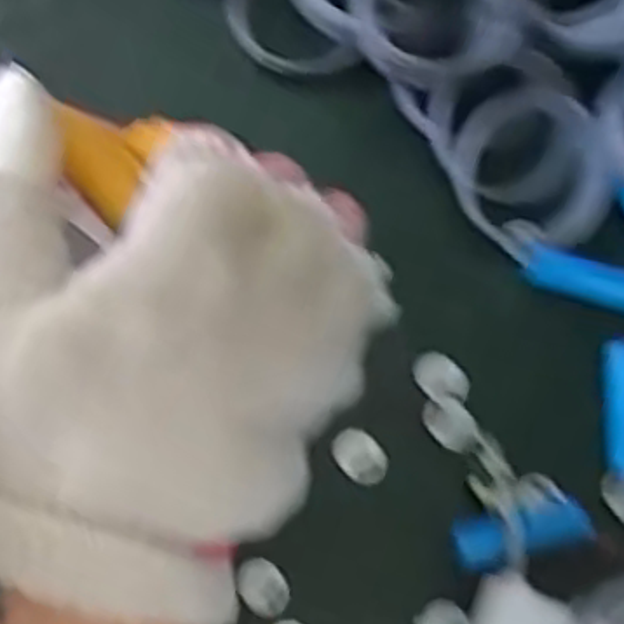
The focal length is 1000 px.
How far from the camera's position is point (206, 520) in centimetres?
24.3

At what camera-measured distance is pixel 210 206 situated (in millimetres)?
235

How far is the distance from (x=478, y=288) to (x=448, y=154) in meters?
0.055

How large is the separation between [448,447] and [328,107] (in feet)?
0.482

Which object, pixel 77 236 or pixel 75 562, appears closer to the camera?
pixel 75 562

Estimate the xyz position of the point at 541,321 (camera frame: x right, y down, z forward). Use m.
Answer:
(0.089, 0.005, 0.405)

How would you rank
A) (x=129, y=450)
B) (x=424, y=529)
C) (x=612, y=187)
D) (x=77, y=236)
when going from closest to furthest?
(x=129, y=450)
(x=77, y=236)
(x=424, y=529)
(x=612, y=187)

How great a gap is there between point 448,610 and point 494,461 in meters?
0.057

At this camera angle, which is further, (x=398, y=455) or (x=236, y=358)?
(x=398, y=455)

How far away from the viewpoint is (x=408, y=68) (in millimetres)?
408

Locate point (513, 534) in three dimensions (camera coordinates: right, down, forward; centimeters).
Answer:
(7.2, 8.0, 36.5)

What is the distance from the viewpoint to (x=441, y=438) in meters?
0.389

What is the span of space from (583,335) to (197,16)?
0.668ft

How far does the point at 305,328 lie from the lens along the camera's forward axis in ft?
0.799

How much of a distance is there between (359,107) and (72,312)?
0.220 m

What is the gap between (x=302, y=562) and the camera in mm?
362

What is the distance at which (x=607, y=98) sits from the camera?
41.5 cm

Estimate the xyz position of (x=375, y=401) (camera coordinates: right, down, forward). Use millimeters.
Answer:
(24, 35, 389)

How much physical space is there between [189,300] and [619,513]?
0.239 metres

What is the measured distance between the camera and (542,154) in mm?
423

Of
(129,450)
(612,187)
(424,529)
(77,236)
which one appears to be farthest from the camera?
(612,187)

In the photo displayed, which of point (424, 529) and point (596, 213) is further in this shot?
point (596, 213)

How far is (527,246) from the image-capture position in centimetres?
41.3
